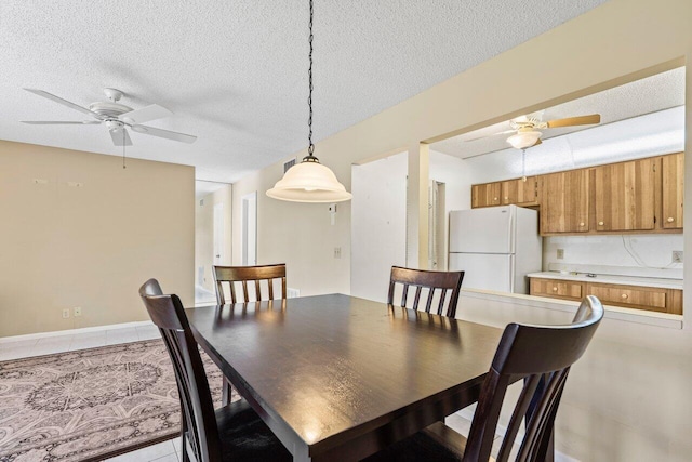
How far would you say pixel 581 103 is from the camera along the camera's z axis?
8.55 feet

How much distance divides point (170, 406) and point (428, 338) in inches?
81.7

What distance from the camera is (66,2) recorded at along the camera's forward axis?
155 cm

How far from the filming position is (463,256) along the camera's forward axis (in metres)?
3.89

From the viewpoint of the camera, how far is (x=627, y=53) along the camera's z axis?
151 cm

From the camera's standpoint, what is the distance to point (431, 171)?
391 centimetres

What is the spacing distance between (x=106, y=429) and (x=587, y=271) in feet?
15.4

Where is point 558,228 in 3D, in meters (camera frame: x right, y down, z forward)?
(2.50, -0.03, 3.74)

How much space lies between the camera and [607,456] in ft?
5.27

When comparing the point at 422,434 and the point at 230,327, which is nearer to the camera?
the point at 422,434

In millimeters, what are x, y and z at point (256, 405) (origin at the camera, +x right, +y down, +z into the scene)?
(-222, 434, 792)

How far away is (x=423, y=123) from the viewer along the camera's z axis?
97.7 inches

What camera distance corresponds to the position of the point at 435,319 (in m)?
1.56

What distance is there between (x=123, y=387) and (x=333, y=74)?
9.60ft

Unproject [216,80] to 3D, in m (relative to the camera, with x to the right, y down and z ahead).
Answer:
(-0.94, -1.10, 2.32)

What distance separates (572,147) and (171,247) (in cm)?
548

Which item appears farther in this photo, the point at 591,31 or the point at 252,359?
the point at 591,31

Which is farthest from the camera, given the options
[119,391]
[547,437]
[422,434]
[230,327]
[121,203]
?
[121,203]

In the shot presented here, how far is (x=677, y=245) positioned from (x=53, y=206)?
6.93m

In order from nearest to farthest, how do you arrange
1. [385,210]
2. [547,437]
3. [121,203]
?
[547,437] < [385,210] < [121,203]

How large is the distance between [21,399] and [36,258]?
87.9 inches

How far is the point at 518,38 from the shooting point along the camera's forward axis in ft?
6.04

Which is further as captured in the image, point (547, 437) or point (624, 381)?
point (624, 381)
